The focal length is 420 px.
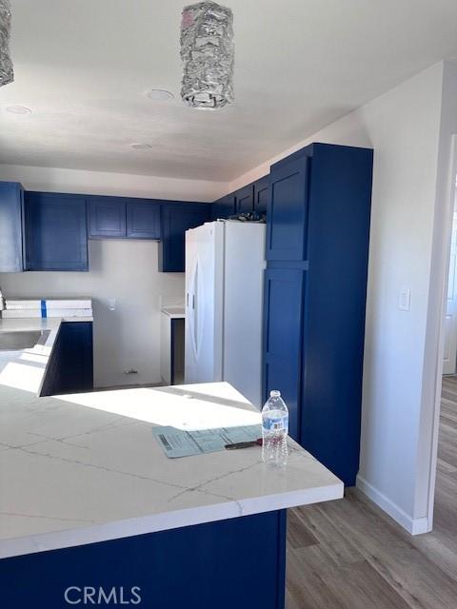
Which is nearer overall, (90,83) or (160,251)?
(90,83)

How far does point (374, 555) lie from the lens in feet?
6.56

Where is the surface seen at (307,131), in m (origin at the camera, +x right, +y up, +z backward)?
(0.56, 1.24, -3.01)

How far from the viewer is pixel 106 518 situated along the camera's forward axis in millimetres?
819

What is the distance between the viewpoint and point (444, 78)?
6.44ft

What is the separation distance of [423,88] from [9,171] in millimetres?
3800

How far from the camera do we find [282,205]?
2695 millimetres

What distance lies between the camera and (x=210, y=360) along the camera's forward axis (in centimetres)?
321

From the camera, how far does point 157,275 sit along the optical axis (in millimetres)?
4766

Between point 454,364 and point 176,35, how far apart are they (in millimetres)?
5103

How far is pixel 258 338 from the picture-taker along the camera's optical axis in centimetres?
318

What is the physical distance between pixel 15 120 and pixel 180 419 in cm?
256

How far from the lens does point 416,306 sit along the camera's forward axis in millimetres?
2141

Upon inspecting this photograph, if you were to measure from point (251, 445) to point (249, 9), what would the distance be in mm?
1568

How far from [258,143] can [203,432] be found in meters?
2.63

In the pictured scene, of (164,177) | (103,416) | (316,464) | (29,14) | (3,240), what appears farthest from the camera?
(164,177)

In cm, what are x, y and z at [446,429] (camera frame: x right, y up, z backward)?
(184, -106, -354)

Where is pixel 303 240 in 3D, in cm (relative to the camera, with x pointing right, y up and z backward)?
(43, 37, -243)

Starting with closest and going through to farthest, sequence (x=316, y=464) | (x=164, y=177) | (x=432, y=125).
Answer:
(x=316, y=464) → (x=432, y=125) → (x=164, y=177)

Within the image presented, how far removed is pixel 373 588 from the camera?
1.79 meters

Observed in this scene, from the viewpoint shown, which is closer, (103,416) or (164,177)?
(103,416)

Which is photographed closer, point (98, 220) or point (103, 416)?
point (103, 416)

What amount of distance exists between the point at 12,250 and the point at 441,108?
134 inches
